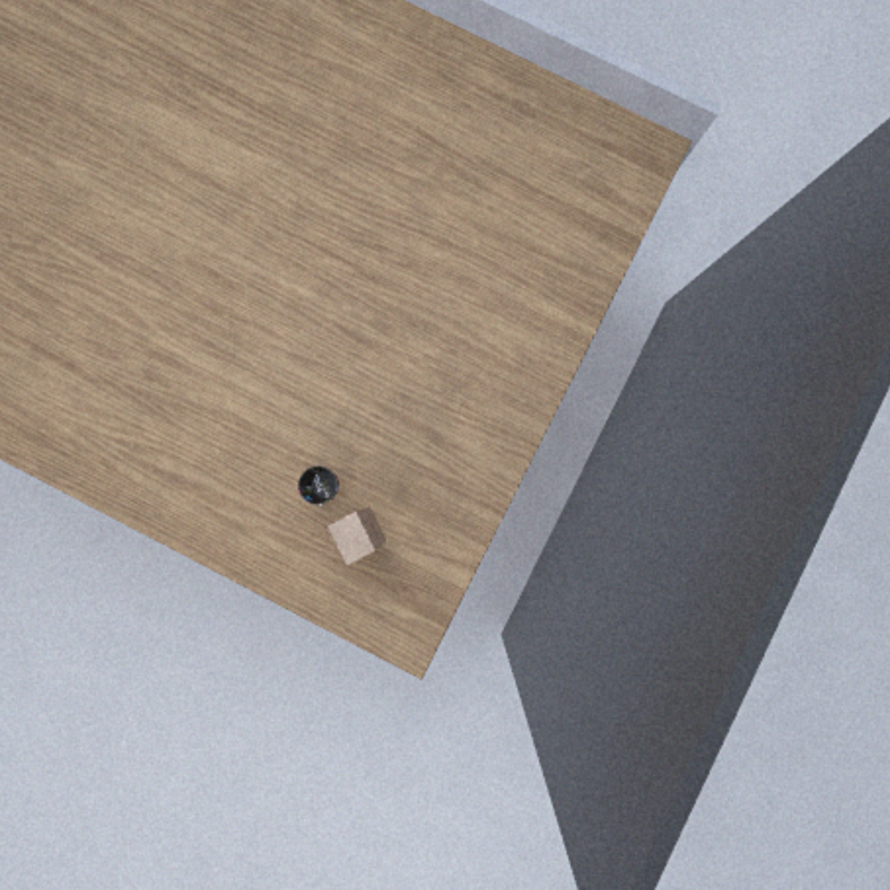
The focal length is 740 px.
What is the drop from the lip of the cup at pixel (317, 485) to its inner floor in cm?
About 7 cm.
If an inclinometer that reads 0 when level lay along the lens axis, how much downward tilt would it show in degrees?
About 87 deg.
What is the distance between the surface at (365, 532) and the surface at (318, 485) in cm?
About 21 cm.
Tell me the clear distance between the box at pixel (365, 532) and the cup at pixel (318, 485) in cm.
About 4 cm.
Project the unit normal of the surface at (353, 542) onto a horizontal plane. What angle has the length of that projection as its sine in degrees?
About 0 deg.
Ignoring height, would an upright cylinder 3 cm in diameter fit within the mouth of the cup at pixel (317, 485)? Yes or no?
Yes.
